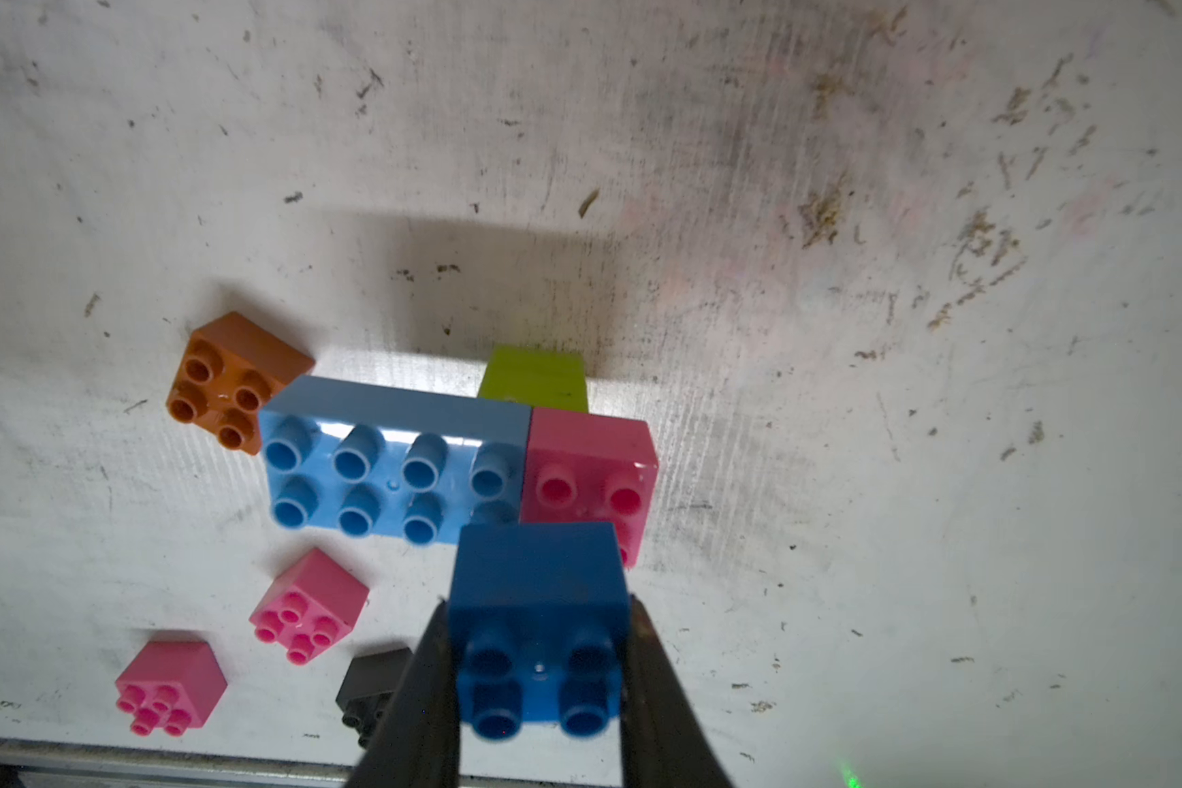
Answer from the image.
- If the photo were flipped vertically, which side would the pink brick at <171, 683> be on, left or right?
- left
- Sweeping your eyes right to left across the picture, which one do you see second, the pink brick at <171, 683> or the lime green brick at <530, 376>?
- the pink brick
